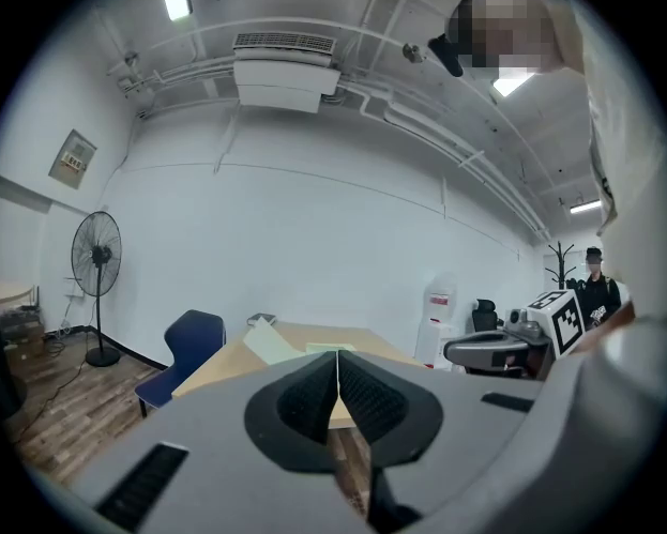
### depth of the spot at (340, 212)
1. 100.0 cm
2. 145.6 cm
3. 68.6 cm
2

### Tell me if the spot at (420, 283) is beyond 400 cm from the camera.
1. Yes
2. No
2

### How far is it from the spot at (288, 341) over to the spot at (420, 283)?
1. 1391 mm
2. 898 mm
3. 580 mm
1

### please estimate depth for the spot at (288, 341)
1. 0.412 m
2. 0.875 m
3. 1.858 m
2

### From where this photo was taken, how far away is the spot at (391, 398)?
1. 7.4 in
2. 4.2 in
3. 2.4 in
3

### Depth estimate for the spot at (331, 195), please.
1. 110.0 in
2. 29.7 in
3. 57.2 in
3

